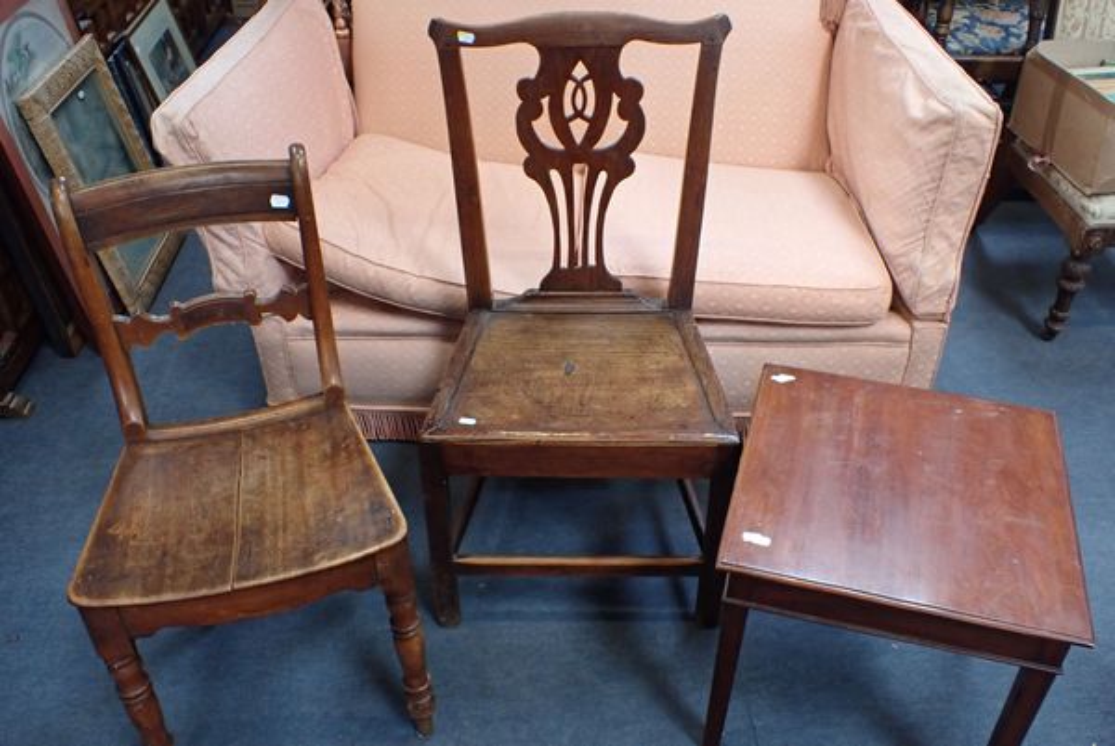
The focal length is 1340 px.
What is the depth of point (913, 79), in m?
2.329
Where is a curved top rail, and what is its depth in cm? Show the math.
Location: (578, 30)
Edge pixels: (430, 34), (731, 26)
Span in the image = √((731 − 430)² + (34 − 26)²) = 301 px
Actual span ≈ 46.5 cm
Depth = focal length × actual span / span in the image = 1340 × 46.5 / 301 = 207.0 cm
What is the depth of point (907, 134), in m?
2.316
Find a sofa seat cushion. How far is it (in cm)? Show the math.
Location: (738, 246)
Edge pixels: (270, 224), (878, 257)
Span in the image = √((878 − 270)² + (257 − 224)²) = 609 px
Actual span ≈ 112.5 cm
Depth = focal length × actual span / span in the image = 1340 × 112.5 / 609 = 247.5 cm
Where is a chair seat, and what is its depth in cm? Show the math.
Location: (236, 508)
Edge pixels: (84, 549), (378, 467)
Span in the image = √((378 − 84)² + (549 − 467)²) = 305 px
Actual span ≈ 44.6 cm
Depth = focal length × actual span / span in the image = 1340 × 44.6 / 305 = 195.9 cm
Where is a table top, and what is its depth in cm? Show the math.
Location: (909, 505)
Edge pixels: (746, 452), (1080, 560)
Span in the image = √((1080 − 746)² + (560 − 452)²) = 351 px
Actual span ≈ 50.1 cm
Depth = focal length × actual span / span in the image = 1340 × 50.1 / 351 = 191.3 cm
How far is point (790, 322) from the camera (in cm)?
242.5
